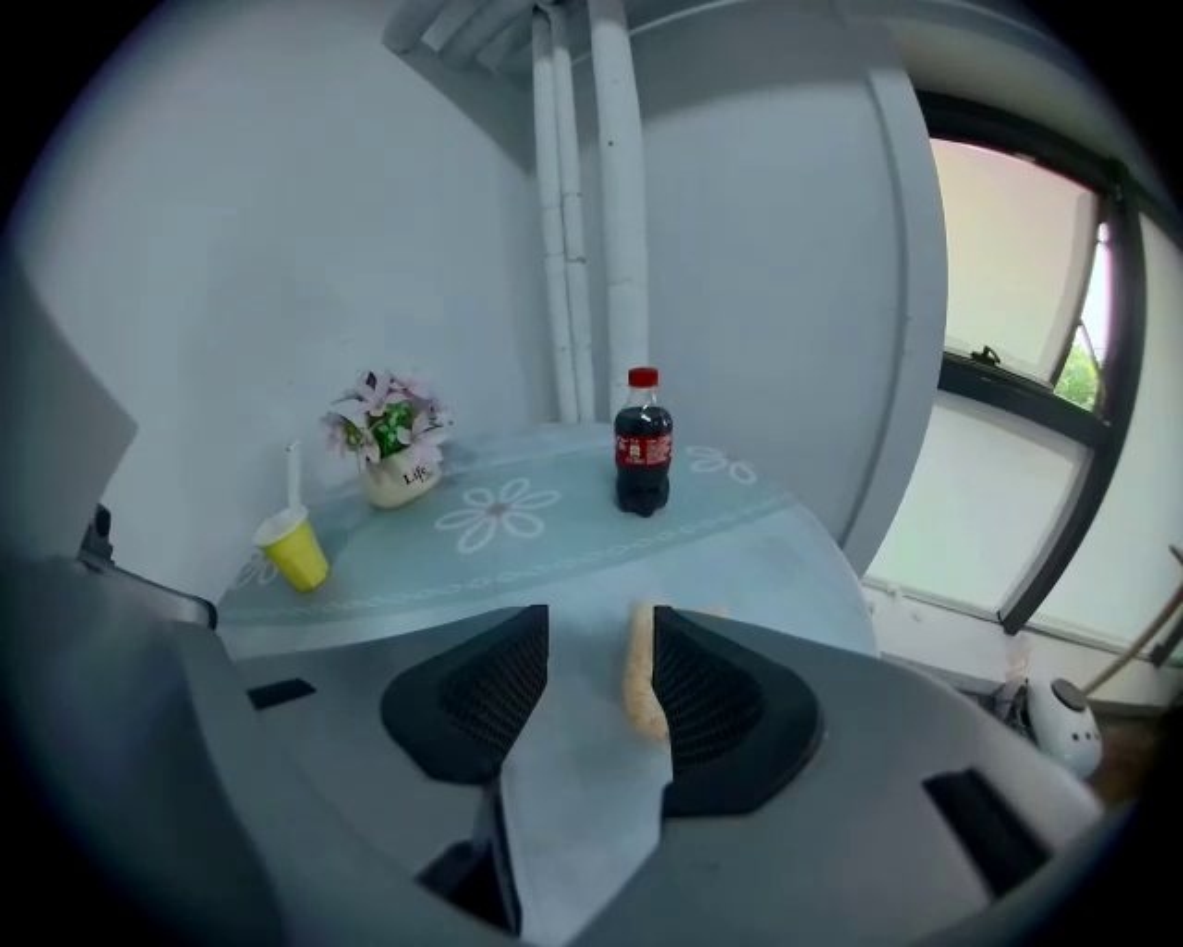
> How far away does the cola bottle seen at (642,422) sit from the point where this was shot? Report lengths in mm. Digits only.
268
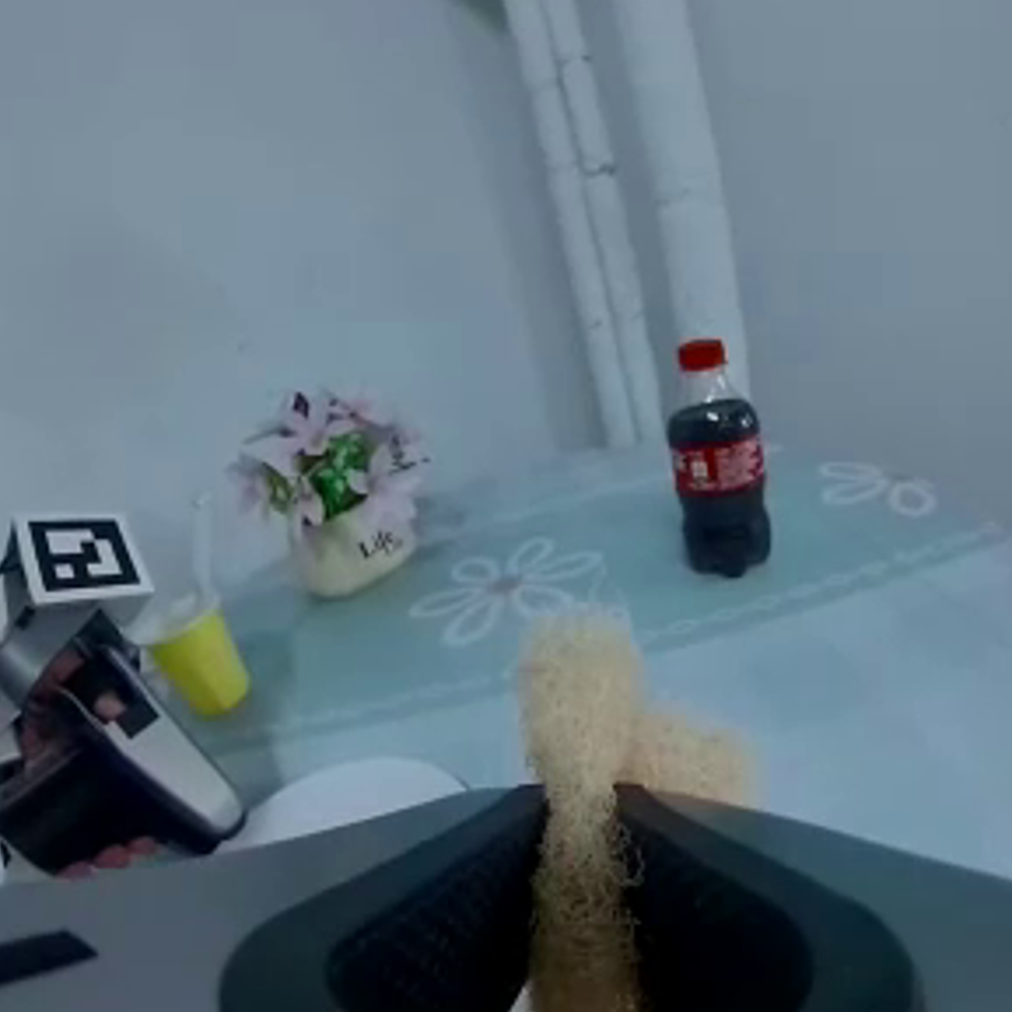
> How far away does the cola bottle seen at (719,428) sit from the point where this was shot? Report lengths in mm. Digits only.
321
